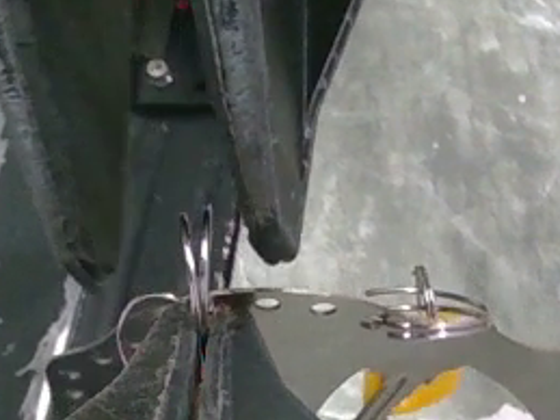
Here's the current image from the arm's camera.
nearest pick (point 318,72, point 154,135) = Point 318,72
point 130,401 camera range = 0.100 meters
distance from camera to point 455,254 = 0.383 meters
